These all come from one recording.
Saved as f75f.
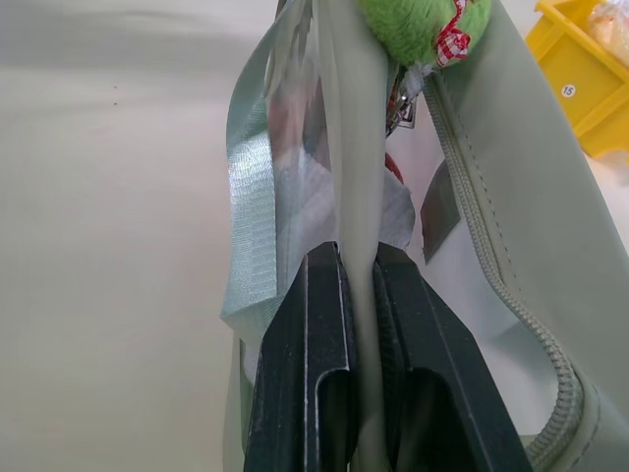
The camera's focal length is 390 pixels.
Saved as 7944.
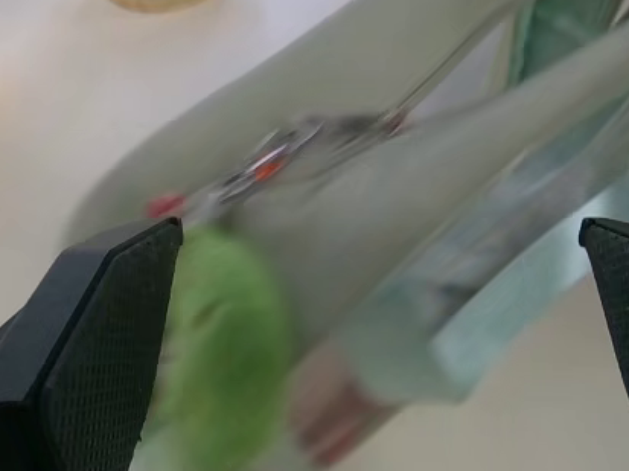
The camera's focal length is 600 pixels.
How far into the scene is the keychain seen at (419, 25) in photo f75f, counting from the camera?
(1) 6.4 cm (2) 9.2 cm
2

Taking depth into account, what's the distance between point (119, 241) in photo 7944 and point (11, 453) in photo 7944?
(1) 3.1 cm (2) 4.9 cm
1

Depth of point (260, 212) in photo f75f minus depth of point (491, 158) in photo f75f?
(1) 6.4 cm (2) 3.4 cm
2

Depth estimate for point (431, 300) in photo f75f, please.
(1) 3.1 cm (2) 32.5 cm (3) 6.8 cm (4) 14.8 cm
3

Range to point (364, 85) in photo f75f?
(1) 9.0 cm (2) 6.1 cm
1

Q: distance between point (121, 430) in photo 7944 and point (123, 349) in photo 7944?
1.0 cm

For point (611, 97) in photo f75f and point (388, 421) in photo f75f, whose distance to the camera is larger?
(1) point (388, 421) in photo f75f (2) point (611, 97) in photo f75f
2

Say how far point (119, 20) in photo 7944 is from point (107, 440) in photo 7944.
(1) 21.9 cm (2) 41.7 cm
2

